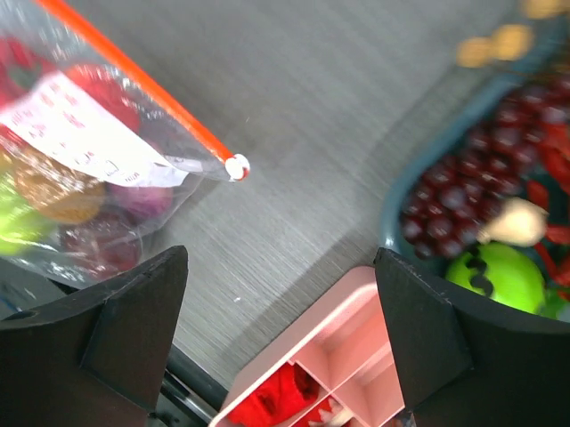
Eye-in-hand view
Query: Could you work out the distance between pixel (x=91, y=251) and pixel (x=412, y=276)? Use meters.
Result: 0.290
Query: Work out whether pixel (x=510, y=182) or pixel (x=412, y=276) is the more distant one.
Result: pixel (x=510, y=182)
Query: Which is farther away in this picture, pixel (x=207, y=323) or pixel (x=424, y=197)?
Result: pixel (x=207, y=323)
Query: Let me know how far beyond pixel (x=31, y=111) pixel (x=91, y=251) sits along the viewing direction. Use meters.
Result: 0.068
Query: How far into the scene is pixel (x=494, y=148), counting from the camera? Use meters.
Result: 0.290
